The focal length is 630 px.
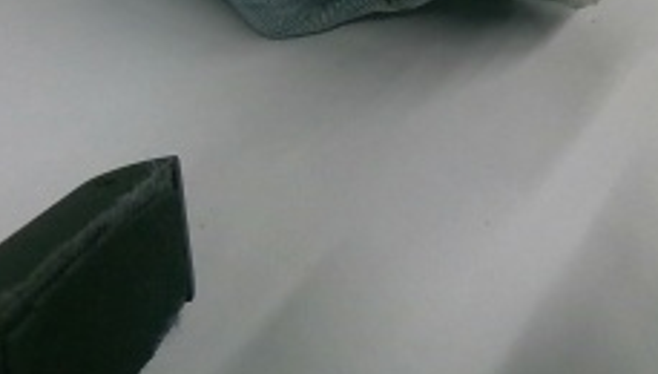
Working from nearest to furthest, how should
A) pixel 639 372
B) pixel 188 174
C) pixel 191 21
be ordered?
pixel 639 372 → pixel 188 174 → pixel 191 21

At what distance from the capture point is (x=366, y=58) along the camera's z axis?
0.158 metres

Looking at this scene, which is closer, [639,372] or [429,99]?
[639,372]

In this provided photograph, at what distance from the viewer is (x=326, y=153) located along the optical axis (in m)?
0.144

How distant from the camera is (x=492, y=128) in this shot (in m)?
0.148

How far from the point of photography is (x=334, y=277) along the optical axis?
0.129m

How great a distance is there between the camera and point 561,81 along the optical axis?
6.11 inches

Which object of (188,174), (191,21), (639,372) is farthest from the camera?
(191,21)

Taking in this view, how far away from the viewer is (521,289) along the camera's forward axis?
0.420 feet

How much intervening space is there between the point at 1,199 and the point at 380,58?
8.7cm

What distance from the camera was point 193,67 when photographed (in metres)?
0.155

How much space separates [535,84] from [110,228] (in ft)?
0.380

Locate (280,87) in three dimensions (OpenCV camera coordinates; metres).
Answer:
(-0.011, -0.024, 0.153)

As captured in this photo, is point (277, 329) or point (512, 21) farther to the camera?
point (512, 21)

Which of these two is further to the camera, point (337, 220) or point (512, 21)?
point (512, 21)

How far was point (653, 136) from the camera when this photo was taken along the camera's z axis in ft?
0.484

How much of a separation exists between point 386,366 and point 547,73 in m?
0.087

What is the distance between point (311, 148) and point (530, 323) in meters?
0.061

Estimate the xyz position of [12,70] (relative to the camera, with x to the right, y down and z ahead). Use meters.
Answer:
(-0.070, -0.027, 0.153)

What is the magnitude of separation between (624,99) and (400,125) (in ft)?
0.201

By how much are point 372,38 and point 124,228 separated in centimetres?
10.1

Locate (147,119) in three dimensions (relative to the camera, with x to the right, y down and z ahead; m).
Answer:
(-0.040, -0.015, 0.147)

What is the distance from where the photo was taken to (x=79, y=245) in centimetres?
6.9
